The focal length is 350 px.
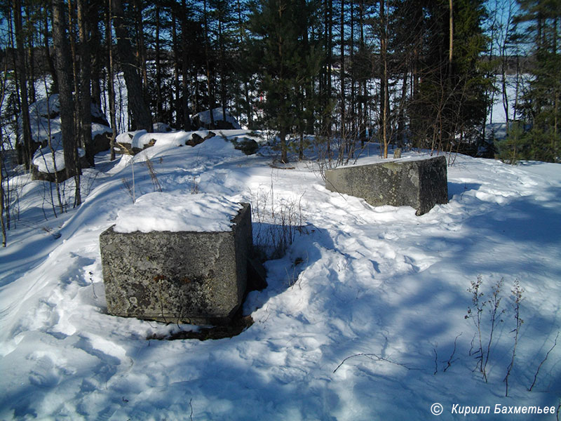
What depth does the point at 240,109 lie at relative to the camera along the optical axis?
8680 millimetres

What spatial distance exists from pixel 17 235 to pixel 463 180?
7808mm

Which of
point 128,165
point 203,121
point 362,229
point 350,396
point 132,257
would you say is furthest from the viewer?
point 203,121

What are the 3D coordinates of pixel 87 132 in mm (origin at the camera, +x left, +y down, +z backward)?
(6646, -2690, -12188)

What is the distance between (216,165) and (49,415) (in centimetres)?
701

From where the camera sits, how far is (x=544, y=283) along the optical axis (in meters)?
2.71

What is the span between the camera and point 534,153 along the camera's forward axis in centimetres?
1182

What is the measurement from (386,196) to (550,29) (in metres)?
15.5

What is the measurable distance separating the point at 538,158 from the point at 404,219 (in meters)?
10.5

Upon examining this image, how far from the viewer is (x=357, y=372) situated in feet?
6.30

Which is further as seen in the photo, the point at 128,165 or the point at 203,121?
the point at 203,121

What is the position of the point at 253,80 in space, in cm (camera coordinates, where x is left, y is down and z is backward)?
(66, -317, -864)

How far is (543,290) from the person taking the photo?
2637 millimetres

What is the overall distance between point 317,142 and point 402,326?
593 cm

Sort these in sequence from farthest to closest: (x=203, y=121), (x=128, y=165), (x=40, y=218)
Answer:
(x=203, y=121)
(x=128, y=165)
(x=40, y=218)

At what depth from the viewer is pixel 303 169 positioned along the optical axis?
809cm

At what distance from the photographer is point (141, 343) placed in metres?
2.35

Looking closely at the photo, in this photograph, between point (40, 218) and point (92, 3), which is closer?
point (40, 218)

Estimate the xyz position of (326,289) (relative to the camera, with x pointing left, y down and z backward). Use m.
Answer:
(-0.39, 0.66, -2.97)

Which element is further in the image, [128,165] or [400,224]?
[128,165]

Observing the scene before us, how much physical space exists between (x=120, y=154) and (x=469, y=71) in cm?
1507

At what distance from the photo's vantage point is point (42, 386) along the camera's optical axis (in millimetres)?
1888

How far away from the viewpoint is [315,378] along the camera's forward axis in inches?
75.2
